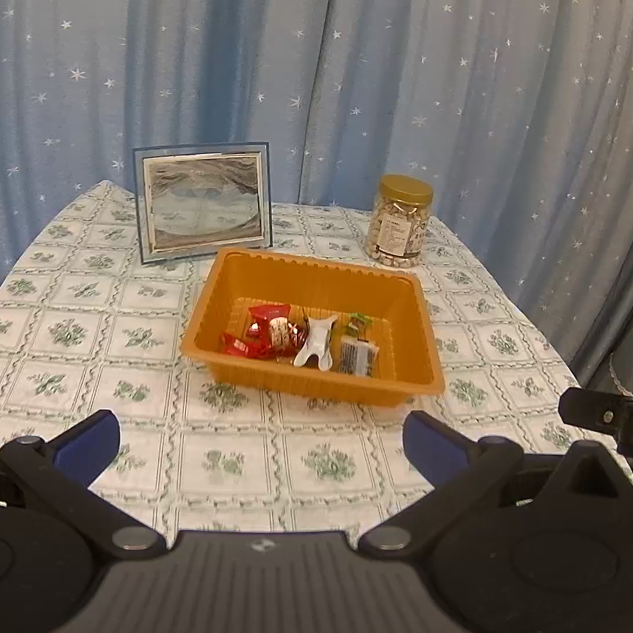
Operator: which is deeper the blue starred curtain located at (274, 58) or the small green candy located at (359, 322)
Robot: The blue starred curtain is further.
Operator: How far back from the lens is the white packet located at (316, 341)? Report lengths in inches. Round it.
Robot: I'd estimate 20 inches.
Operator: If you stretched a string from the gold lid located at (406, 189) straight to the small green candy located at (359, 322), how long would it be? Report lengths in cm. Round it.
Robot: The distance is about 25 centimeters.
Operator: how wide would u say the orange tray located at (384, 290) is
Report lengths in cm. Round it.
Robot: 27 centimeters, roughly.
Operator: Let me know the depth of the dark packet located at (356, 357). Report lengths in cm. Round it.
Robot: 49 centimeters or so.
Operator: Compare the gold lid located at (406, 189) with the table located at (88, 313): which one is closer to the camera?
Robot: The table is closer.
